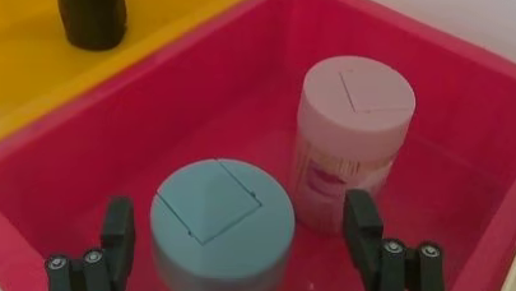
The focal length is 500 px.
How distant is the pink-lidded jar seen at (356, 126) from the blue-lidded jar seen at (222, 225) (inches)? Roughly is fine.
3 in

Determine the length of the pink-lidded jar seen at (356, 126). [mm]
87 mm

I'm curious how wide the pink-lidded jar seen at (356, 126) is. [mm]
44 mm

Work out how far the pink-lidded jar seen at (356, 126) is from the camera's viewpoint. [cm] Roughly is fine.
20 cm

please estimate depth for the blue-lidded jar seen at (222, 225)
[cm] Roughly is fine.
16 cm

